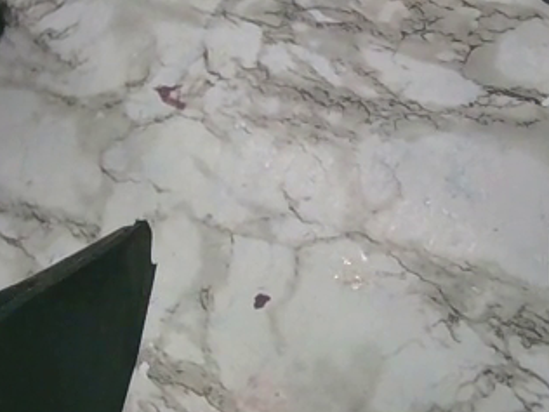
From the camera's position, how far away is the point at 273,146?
1.317 ft

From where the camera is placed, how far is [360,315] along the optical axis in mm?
355

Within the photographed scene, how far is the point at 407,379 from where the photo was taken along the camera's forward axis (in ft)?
1.106

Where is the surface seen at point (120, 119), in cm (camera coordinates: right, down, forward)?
(-9.7, -5.6, 45.0)

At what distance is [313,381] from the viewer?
1.167 feet

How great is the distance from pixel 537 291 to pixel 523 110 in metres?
0.096

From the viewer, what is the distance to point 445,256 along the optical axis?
0.345m

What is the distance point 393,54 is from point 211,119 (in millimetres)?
118

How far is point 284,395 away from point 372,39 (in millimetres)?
205

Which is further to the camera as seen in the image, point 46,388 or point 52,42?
point 52,42

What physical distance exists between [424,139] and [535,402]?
145 mm

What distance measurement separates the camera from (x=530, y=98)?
13.66 inches

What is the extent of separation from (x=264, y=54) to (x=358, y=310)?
168 millimetres

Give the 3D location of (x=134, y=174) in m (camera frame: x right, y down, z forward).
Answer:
(-0.084, -0.020, 0.434)

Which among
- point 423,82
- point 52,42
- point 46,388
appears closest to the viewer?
point 46,388

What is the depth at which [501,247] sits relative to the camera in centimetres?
33.4

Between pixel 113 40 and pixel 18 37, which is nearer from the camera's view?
pixel 113 40

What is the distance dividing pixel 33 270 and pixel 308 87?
20.2cm

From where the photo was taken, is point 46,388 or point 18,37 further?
point 18,37

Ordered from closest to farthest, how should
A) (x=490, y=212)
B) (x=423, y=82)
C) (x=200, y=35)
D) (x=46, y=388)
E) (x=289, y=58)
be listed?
(x=46, y=388)
(x=490, y=212)
(x=423, y=82)
(x=289, y=58)
(x=200, y=35)

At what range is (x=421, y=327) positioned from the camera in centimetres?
34.1

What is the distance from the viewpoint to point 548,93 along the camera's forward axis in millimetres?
344

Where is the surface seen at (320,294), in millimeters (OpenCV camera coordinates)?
(25, 47, 366)
